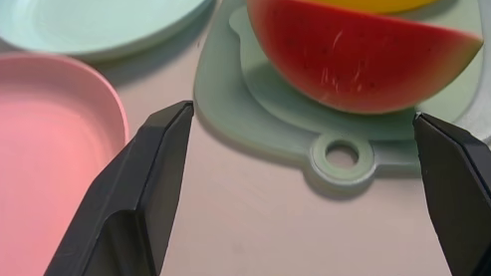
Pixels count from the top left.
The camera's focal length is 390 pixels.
1. Is the watermelon at (358, 63) slimmer than 0.08 m? (Y/N)
Y
2. left or right: which way should the watermelon at (358, 63) move to be centred horizontally in the shot?
left
